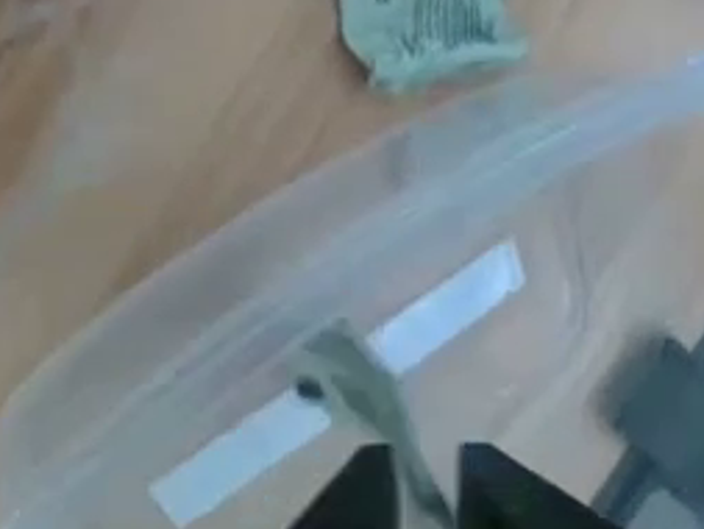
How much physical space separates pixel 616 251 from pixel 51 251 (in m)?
0.117

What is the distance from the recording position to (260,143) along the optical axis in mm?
139

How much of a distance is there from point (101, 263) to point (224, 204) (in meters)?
0.021

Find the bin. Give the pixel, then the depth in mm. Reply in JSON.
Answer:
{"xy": [663, 168], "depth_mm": 191}

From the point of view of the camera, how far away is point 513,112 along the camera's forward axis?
0.164 m

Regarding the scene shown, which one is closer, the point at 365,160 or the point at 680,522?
the point at 365,160

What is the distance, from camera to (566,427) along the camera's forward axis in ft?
0.655

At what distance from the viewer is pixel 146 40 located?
12.5 centimetres

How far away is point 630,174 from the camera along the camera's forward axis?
0.610ft

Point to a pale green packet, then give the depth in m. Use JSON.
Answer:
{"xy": [354, 396], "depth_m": 0.162}

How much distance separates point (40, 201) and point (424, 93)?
6.5 centimetres

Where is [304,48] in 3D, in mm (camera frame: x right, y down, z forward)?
(-7, -32, 138)

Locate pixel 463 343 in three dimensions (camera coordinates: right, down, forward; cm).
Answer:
(2.2, 1.6, 17.5)

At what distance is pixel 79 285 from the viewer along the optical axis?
130 millimetres

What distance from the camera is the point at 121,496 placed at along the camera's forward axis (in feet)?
0.467

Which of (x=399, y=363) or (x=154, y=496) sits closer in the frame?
(x=154, y=496)

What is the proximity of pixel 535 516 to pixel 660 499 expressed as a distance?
0.514 ft

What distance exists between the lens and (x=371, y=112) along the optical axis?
0.486ft
